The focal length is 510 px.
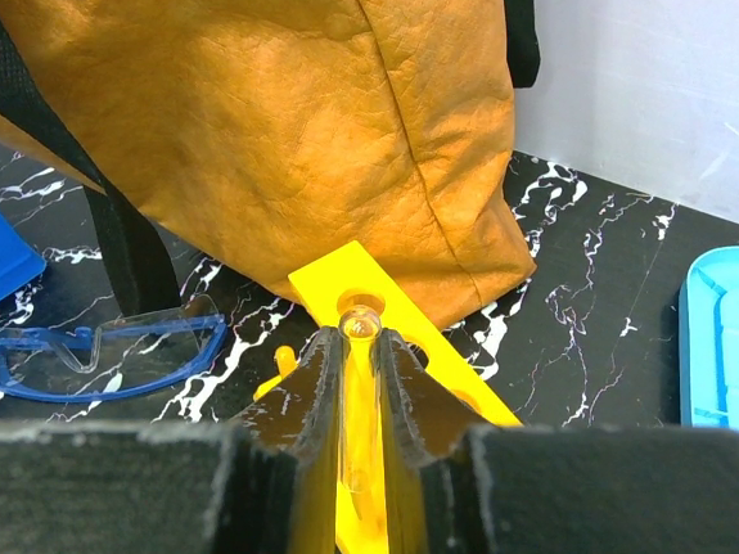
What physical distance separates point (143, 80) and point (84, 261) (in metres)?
0.199

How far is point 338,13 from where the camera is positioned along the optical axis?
203mm

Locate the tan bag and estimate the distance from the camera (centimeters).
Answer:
(274, 120), 23.6 centimeters

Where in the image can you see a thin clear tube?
[361,318]

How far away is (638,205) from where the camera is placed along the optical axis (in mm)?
381

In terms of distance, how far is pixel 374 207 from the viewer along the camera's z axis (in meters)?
0.270

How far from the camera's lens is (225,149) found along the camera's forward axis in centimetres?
26.1

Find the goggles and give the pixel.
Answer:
(100, 351)

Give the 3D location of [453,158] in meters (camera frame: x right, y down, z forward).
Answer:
(0.043, -0.061, 0.261)

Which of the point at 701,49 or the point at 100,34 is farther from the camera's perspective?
the point at 701,49

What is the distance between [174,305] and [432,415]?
24.6 cm

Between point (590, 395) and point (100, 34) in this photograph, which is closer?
point (100, 34)

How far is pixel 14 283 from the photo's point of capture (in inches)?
13.86

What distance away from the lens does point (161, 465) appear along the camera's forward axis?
3.3 centimetres

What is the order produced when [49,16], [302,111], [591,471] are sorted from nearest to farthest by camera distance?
1. [591,471]
2. [49,16]
3. [302,111]

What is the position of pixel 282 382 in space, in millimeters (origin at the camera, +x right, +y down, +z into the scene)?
(-18, 22, 103)

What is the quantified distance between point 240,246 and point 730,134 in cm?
32.5

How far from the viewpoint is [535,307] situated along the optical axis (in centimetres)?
32.7

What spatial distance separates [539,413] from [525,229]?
14.5 cm

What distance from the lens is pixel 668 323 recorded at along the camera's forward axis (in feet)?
1.029
